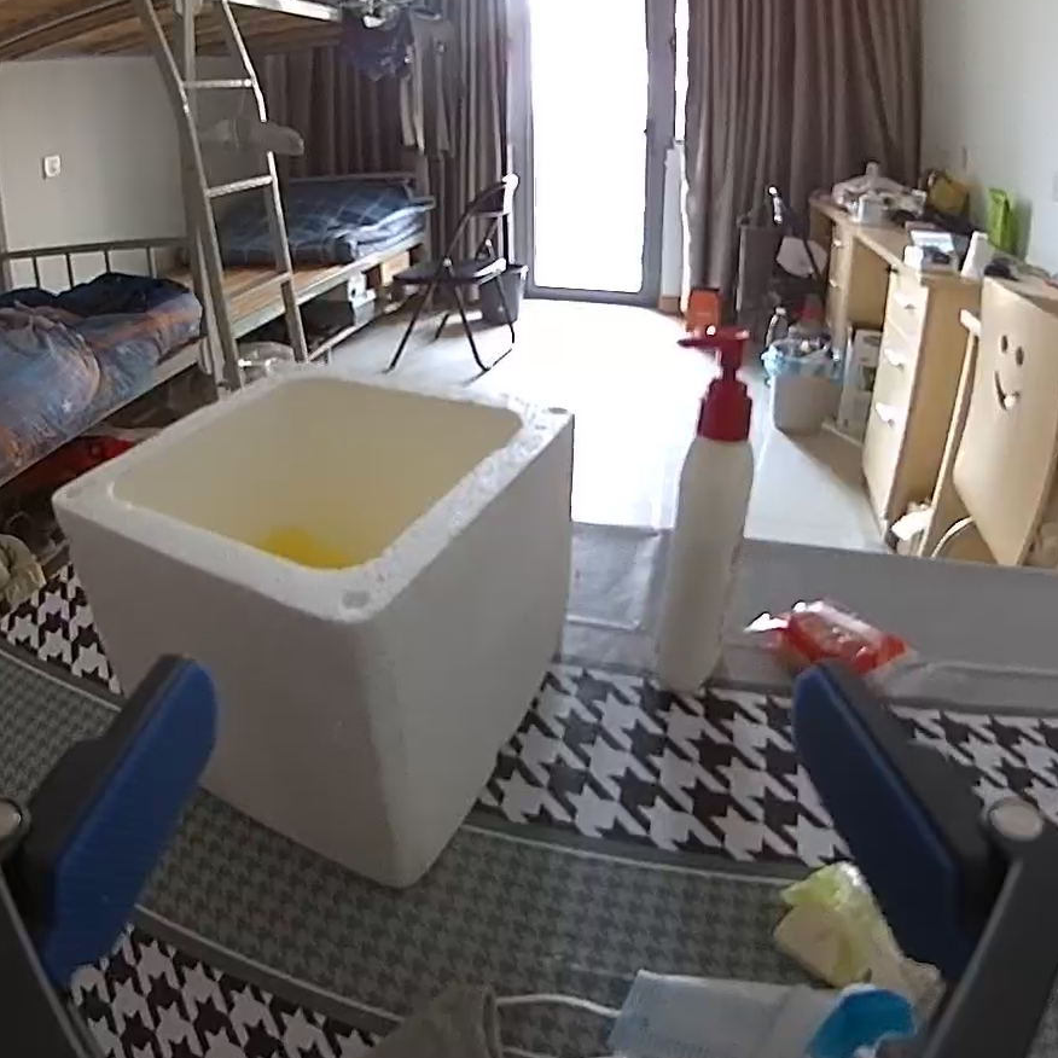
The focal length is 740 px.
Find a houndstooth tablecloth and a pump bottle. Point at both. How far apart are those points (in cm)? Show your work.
Houndstooth tablecloth: pixel (621, 773), depth ≈ 35.2 cm
Pump bottle: pixel (705, 532), depth ≈ 36.0 cm
Difference in the image plane ≈ 13.1 cm
Depth difference = 36.0 − 35.2 = 0.8 cm
Total distance = √(difference in the image plane² + depth difference²) = √(13.1² + 0.8²) = 13.1 cm
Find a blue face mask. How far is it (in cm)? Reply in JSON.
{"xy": [693, 1039], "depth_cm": 21.0}
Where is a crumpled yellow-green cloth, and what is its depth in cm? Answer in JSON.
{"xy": [832, 924], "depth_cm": 23.9}
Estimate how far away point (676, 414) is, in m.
2.683
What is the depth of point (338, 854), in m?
0.291
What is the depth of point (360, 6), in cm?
256.8
